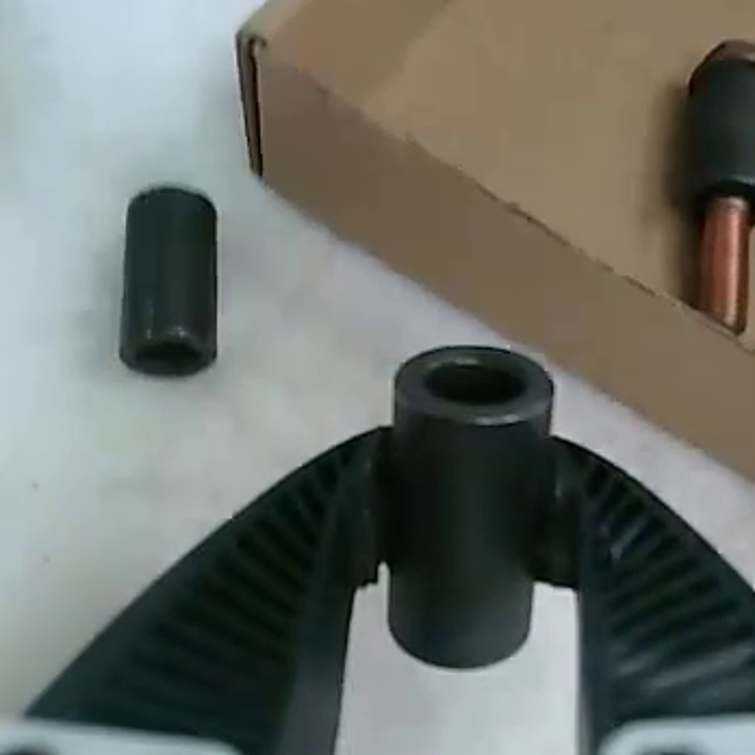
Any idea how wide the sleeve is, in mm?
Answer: 19 millimeters
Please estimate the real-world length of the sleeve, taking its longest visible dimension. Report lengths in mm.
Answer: 41 millimeters
